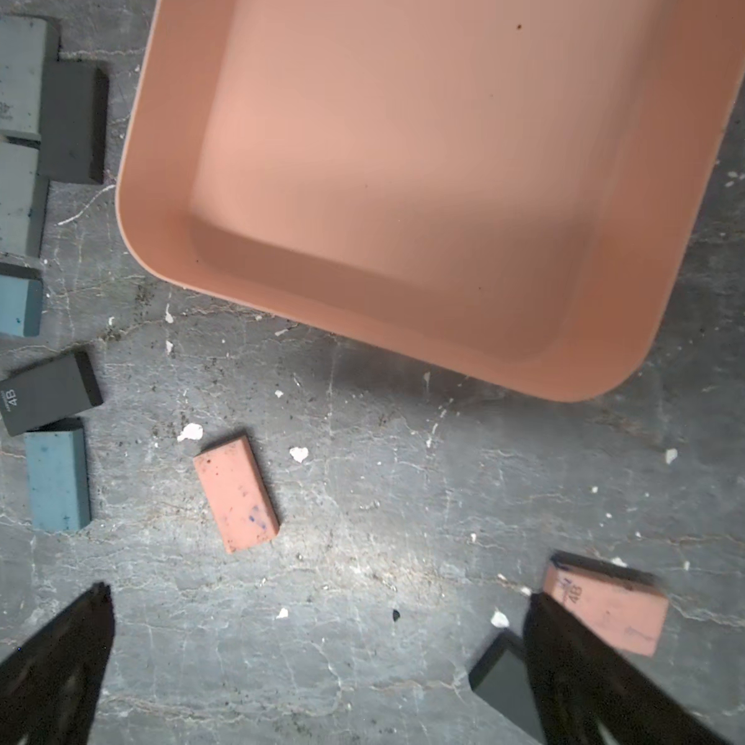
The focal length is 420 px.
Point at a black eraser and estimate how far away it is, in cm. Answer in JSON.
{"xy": [69, 153], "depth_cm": 18.2}
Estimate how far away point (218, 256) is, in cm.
18.6
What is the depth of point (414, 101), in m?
0.173
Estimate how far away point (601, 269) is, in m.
0.167
